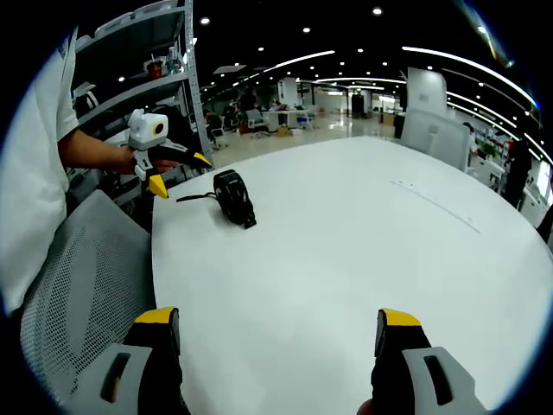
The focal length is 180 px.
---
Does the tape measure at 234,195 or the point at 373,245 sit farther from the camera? The tape measure at 234,195
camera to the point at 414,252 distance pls 21.4 centimetres
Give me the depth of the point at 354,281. 19.9 centimetres
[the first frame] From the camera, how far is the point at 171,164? 32.3 centimetres
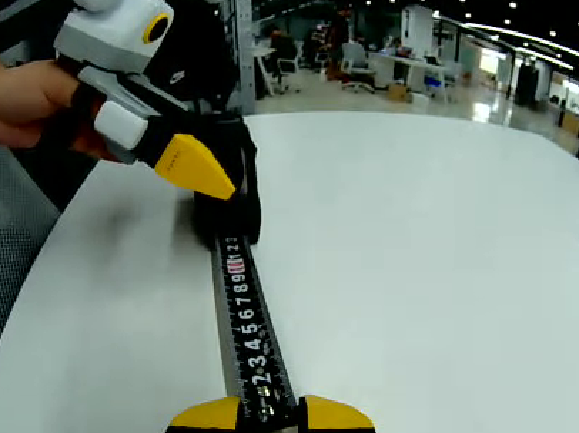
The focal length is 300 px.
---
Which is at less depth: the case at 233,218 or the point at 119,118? The point at 119,118
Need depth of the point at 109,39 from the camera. 14.6 centimetres
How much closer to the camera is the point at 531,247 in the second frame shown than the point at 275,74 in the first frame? 431.2 centimetres
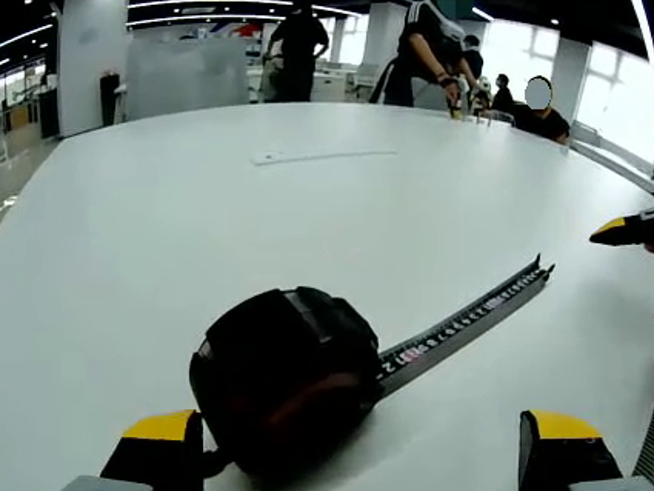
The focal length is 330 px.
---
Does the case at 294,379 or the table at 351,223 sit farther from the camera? The table
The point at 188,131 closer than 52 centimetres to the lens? No
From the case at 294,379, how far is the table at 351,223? 26.8 centimetres
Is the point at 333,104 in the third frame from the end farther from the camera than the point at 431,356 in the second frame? Yes
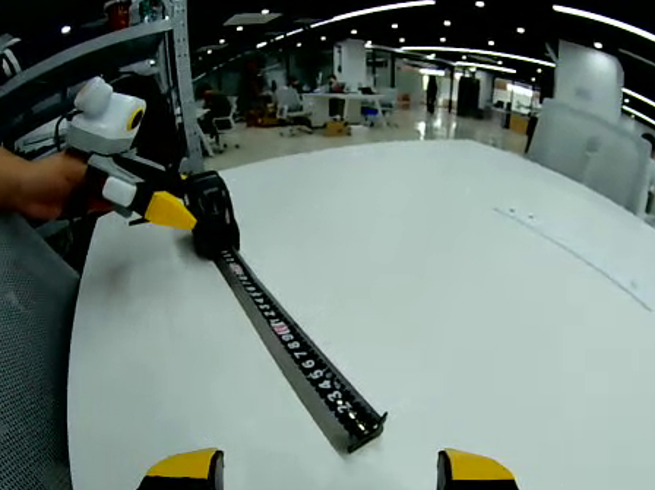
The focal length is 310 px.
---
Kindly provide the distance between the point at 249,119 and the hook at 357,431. 575.4 centimetres
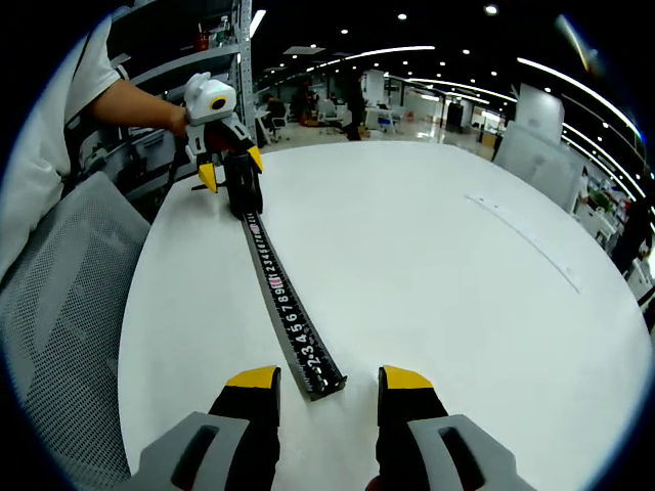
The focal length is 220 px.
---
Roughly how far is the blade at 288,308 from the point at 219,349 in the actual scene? 6.6 centimetres
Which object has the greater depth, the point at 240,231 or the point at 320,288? The point at 240,231
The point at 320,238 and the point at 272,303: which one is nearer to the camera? The point at 272,303
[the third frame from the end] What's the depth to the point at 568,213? 49.1 centimetres
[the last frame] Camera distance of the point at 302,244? 24.3 centimetres
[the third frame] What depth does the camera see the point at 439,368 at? 19.9 centimetres
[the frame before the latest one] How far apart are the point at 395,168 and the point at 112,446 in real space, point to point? 58.9 centimetres
